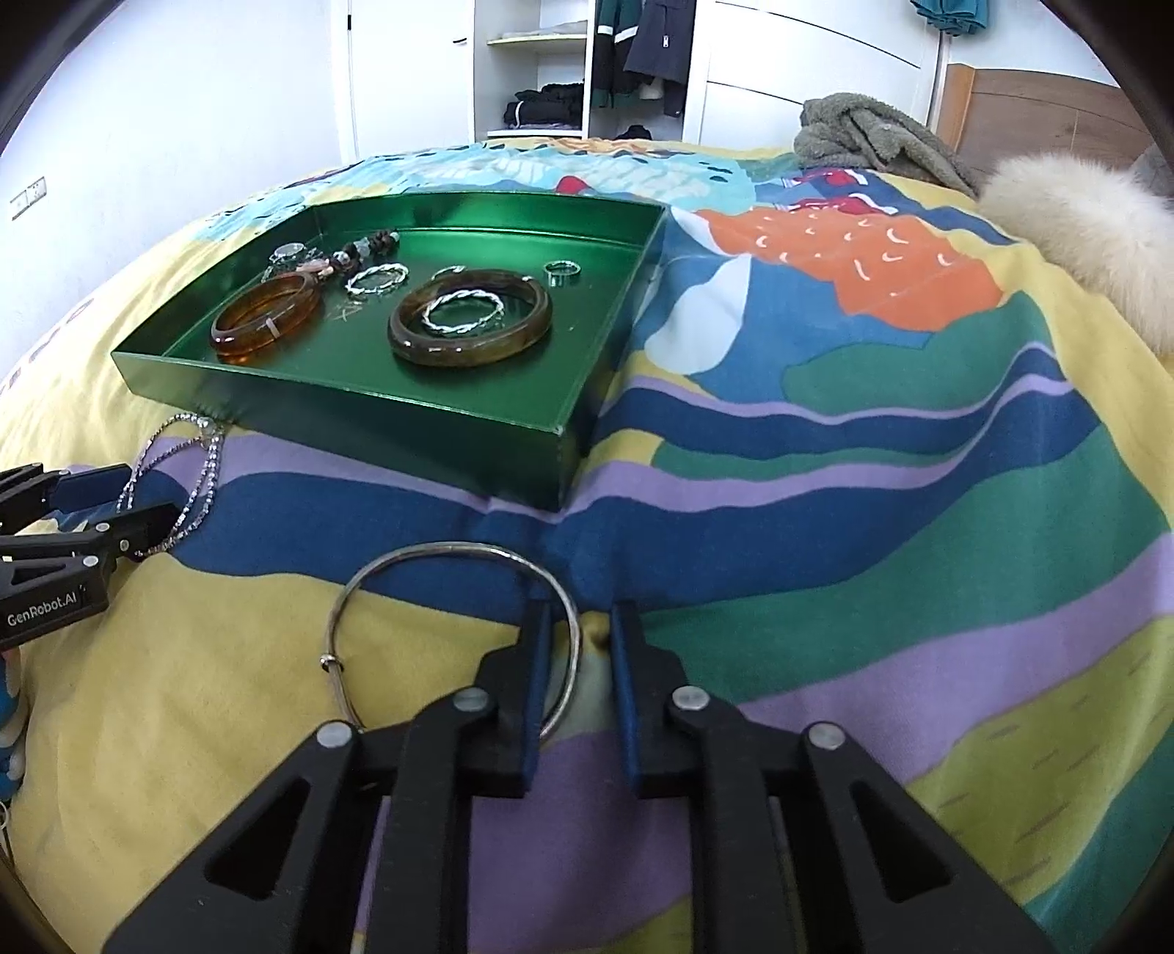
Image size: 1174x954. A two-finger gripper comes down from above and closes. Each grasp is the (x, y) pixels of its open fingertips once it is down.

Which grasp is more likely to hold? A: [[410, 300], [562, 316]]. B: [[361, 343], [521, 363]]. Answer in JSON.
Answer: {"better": "A", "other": "slips"}

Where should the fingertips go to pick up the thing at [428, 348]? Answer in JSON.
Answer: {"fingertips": [[374, 361], [517, 269]]}

